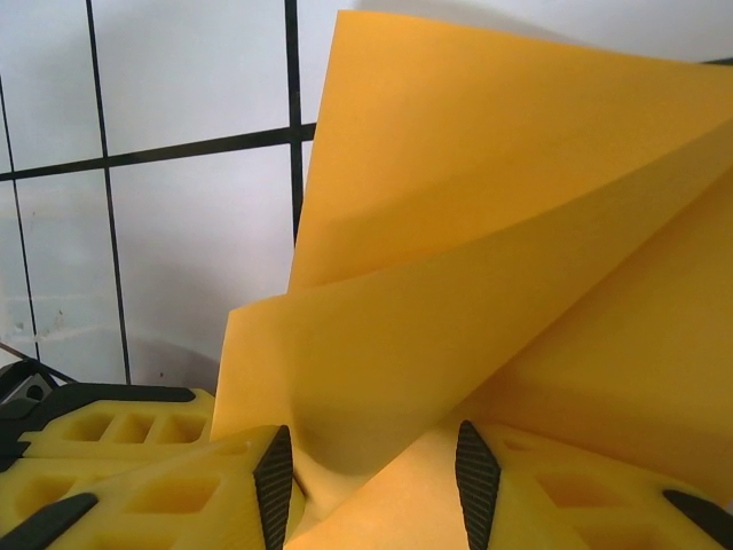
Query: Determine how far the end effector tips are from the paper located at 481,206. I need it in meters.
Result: 0.052
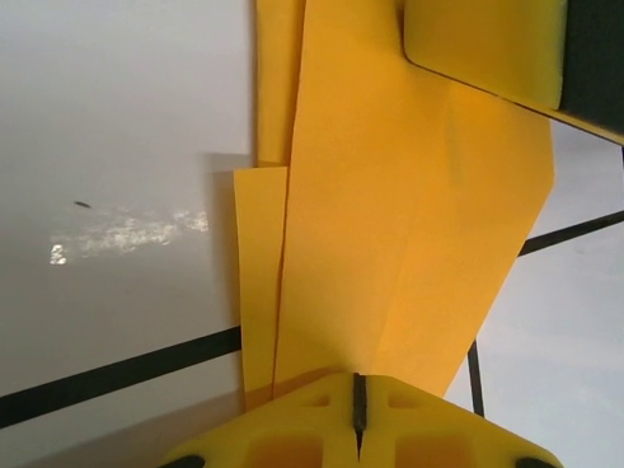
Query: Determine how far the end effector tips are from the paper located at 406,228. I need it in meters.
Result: 0.036
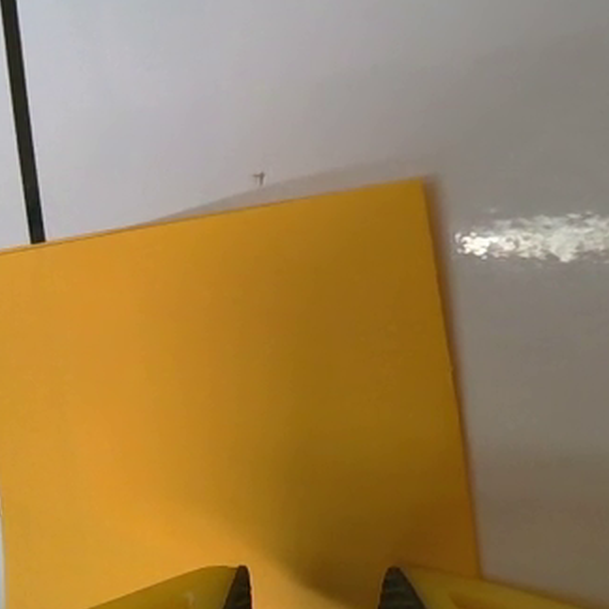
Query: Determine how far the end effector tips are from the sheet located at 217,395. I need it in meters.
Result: 0.030
